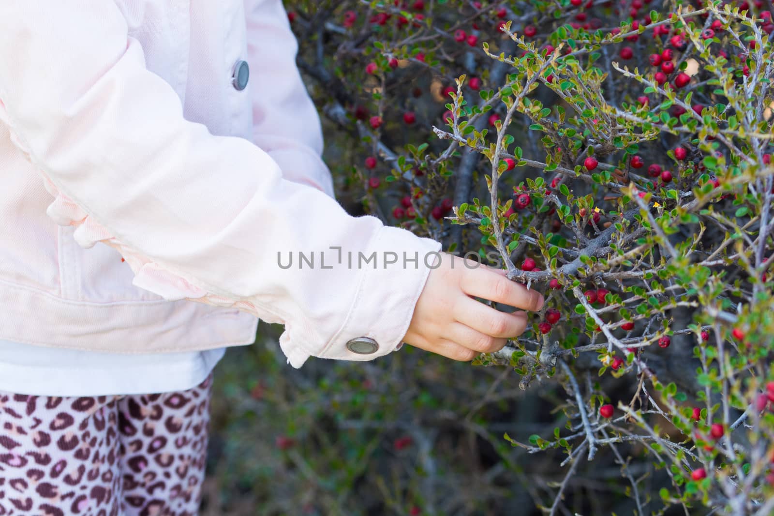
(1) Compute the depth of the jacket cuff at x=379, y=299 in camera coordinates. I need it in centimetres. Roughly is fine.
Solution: 51 cm
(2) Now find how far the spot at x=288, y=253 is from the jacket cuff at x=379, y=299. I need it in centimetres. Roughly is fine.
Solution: 5 cm
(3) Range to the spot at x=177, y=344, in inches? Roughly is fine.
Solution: 25 in
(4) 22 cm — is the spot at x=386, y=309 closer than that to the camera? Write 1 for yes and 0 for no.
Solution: 0
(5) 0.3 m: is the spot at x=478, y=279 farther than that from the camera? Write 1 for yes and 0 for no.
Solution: 1
